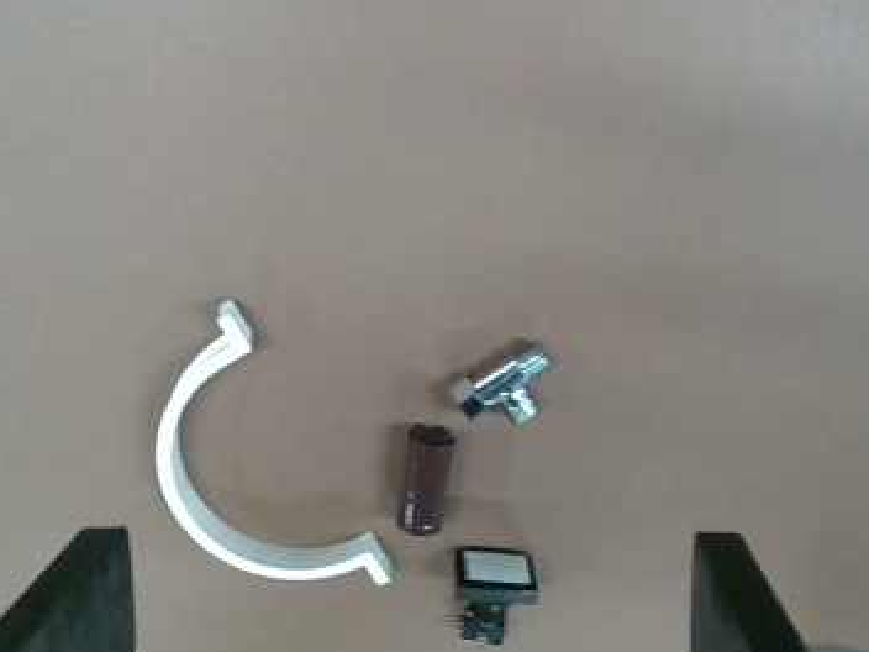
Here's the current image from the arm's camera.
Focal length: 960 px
[request] Relative to where the hand is now, is the silver fitting at (499, 381) left or right? Format: JSON
[reply] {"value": "right"}
[request] how far till the fingertips are even with the silver fitting at (499, 381)
Report lengths in meters. Round it. Format: JSON
[reply] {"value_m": 0.40}
